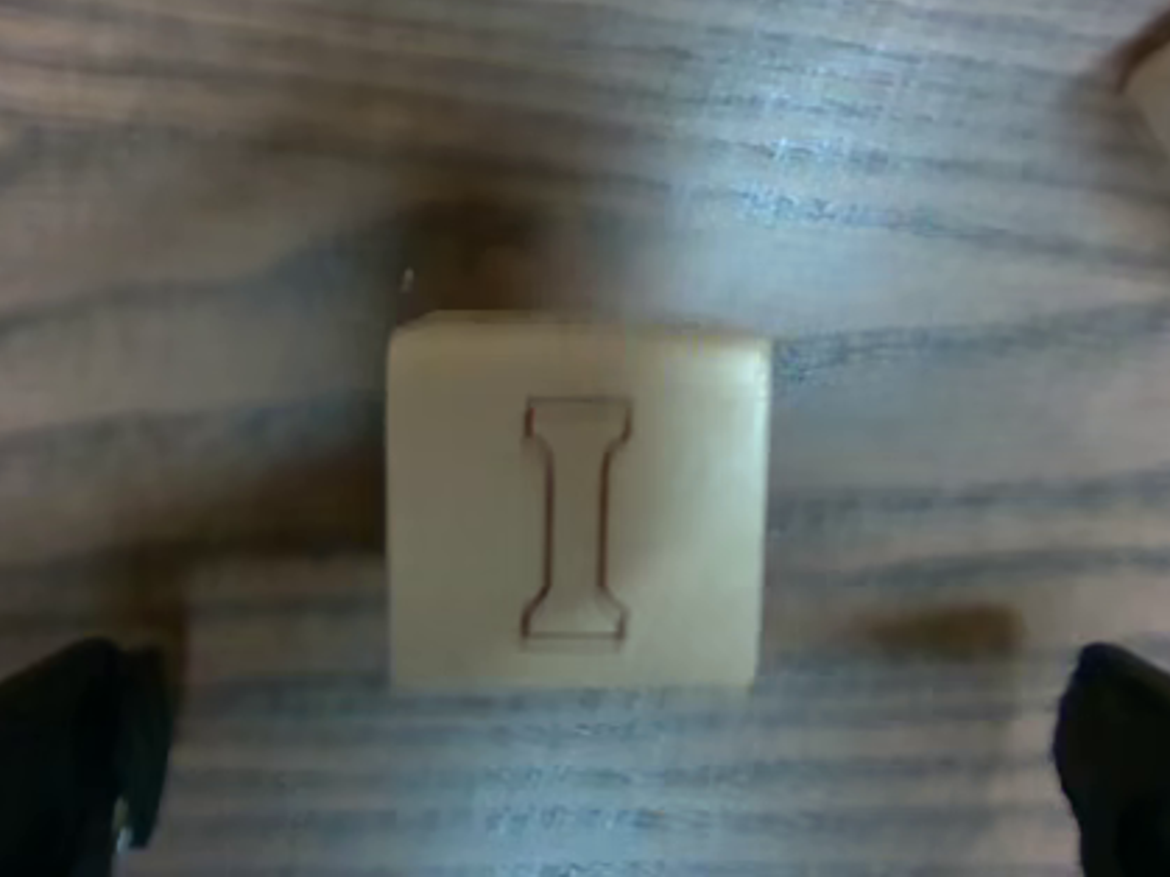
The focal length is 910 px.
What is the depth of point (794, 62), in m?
0.097
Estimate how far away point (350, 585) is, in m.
0.104
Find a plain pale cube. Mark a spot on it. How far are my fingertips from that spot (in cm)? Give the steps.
Where the fingertips would meet: at (568, 697), depth ≈ 9.5 cm
Plain pale cube: at (579, 431), depth ≈ 7.0 cm
Forward = object depth - fingertip depth = 7.0 - 9.5 = -2.5 cm
Right of the fingertips ≈ 0.1 cm
Down from the fingertips ≈ -2.9 cm
Straight-line distance = √(forward² + right² + down²) = √((-2.5)² + 0.1² + (-2.9)²) = 3.8 cm
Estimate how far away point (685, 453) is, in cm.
7.0
